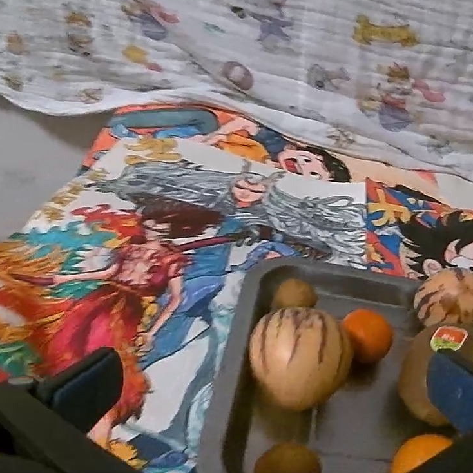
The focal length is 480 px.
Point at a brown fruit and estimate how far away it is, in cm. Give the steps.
Location: (301, 354)
Opposite edges: (272, 311), (326, 399)
Size in pixels = sqrt((326 - 272)^2 + (399 - 311)^2) = 103 px
True size ≈ 5.2 cm
Depth = focal length * true size / size in pixels = 480 * 5.2 / 103 = 24.2 cm
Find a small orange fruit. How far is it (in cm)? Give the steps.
Location: (368, 331)
Opposite edges: (359, 309), (379, 360)
Size in pixels = sqrt((379 - 359)^2 + (360 - 309)^2) = 55 px
True size ≈ 3.3 cm
Depth = focal length * true size / size in pixels = 480 * 3.3 / 55 = 28.8 cm
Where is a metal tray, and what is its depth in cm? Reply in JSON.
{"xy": [358, 430], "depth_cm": 23.9}
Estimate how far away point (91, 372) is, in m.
0.11
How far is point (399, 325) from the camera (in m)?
0.32
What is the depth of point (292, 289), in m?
0.30
